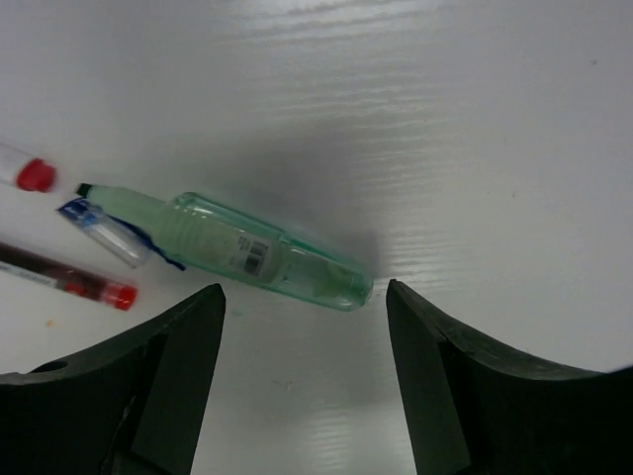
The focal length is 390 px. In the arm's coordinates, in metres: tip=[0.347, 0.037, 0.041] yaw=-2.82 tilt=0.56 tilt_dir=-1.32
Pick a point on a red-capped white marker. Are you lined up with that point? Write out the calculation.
Red-capped white marker: pixel (27, 172)
Spot straight below the gripper: (304, 281)
Error right in the picture ≈ -0.100 m
Error up in the picture ≈ 0.045 m
Picture right, in the arm's axes = (cos(yaw), sin(yaw)) = (cos(-2.82), sin(-2.82)) = (-0.949, -0.316)
Picture up, in the arm's axes = (-sin(yaw), cos(yaw)) = (0.316, -0.949)
Move = error right × picture right + error up × picture up = -0.100 × (-0.949, -0.316) + 0.045 × (0.316, -0.949) = (0.109, -0.011) m
Target = tip + move = (0.347, 0.037) + (0.109, -0.011) = (0.456, 0.026) m
Distance to move = √(0.109² + (-0.011)²) = 0.110 m
Lined up (within 0.02 m)? 0.110 ≥ 0.02, so no
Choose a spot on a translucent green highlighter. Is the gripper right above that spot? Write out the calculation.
Translucent green highlighter: pixel (201, 233)
Spot straight below the gripper: (304, 281)
Error right in the picture ≈ -0.039 m
Error up in the picture ≈ 0.021 m
Picture right, in the arm's axes = (cos(yaw), sin(yaw)) = (cos(-2.82), sin(-2.82)) = (-0.949, -0.316)
Picture up, in the arm's axes = (-sin(yaw), cos(yaw)) = (0.316, -0.949)
Move = error right × picture right + error up × picture up = -0.039 × (-0.949, -0.316) + 0.021 × (0.316, -0.949) = (0.044, -0.008) m
Target = tip + move = (0.347, 0.037) + (0.044, -0.008) = (0.391, 0.029) m
Distance to move = √(0.044² + (-0.008)²) = 0.045 m
Lined up (within 0.02 m)? 0.045 ≥ 0.02, so no
